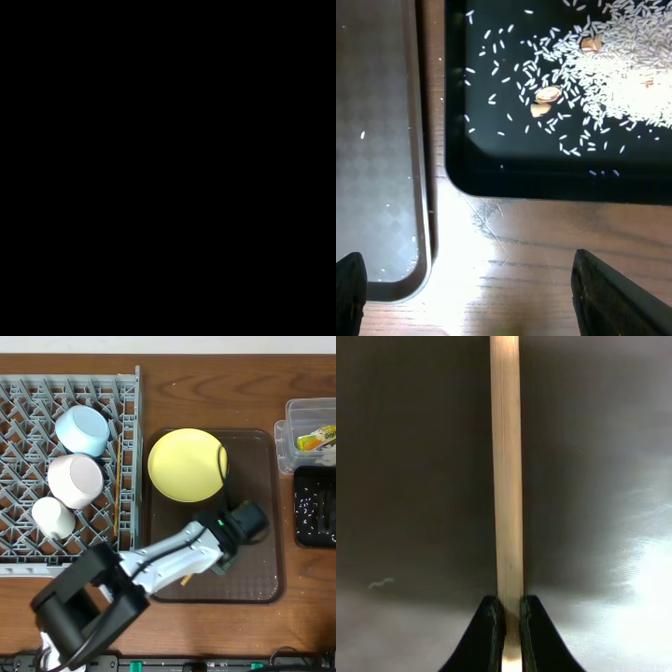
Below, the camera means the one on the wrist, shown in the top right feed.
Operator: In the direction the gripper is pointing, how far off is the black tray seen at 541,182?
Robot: 15.2 cm
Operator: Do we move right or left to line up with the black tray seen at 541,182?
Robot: Right
